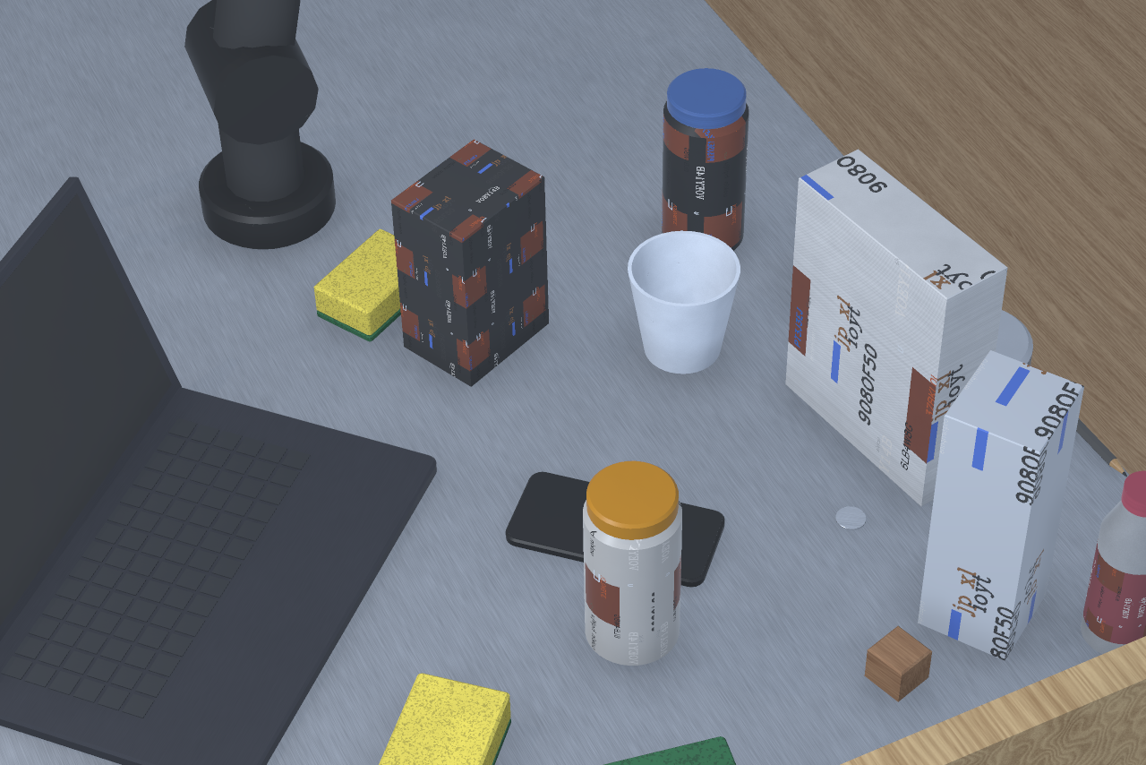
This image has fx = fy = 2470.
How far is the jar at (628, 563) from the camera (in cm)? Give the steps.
True size ≈ 6.5 cm
Edge pixels: (584, 563), (680, 563)
Apparent size = 680 - 584 = 96 px
Distance = focal length × true size / apparent size = 2470 × 6.5 / 96 = 167.2 cm
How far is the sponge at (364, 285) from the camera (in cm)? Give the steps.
True size ≈ 6.3 cm
Edge pixels: (343, 261), (394, 319)
Apparent size = √((394 - 343)² + (319 - 261)²) = 77 px
Distance = focal length × true size / apparent size = 2470 × 6.3 / 77 = 202.1 cm
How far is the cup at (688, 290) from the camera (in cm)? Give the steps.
True size ≈ 10.8 cm
Edge pixels: (676, 231), (704, 368)
Apparent size = √((704 - 676)² + (368 - 231)²) = 140 px
Distance = focal length × true size / apparent size = 2470 × 10.8 / 140 = 190.5 cm
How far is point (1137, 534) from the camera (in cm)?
163.7
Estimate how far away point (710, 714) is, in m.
1.686
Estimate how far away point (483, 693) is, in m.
1.661
